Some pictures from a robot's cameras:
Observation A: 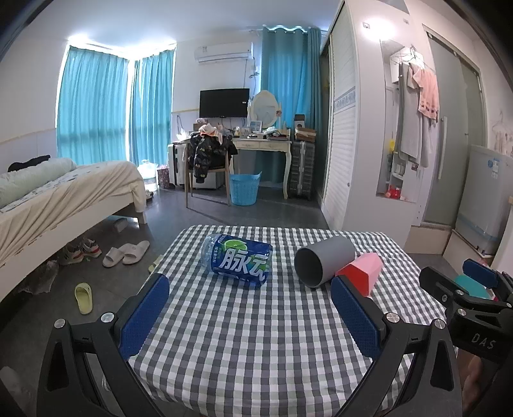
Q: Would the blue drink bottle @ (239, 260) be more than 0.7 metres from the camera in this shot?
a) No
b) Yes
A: a
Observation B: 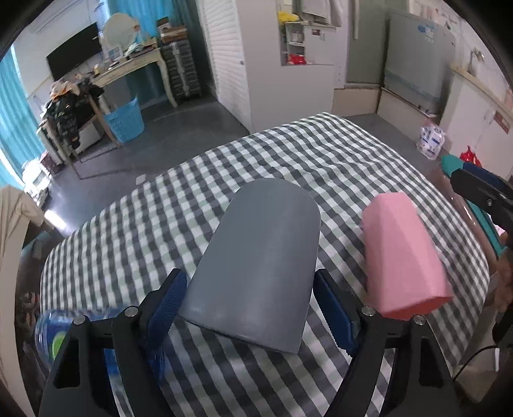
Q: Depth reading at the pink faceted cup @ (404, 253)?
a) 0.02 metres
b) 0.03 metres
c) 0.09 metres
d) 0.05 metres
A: c
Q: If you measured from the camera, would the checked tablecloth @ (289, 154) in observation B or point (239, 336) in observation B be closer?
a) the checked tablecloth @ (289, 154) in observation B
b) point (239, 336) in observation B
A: b
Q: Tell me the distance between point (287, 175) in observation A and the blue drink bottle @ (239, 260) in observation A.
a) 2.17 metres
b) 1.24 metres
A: a
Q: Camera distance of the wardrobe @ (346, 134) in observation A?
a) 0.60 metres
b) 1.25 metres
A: b
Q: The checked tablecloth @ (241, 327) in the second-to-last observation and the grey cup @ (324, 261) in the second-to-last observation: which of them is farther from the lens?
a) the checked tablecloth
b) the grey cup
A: b
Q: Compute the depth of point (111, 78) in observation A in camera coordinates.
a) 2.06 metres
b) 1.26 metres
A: a
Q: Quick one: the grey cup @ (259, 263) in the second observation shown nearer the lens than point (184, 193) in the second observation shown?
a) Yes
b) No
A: a
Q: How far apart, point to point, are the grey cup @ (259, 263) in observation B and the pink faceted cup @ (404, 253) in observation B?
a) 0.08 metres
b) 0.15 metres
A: a
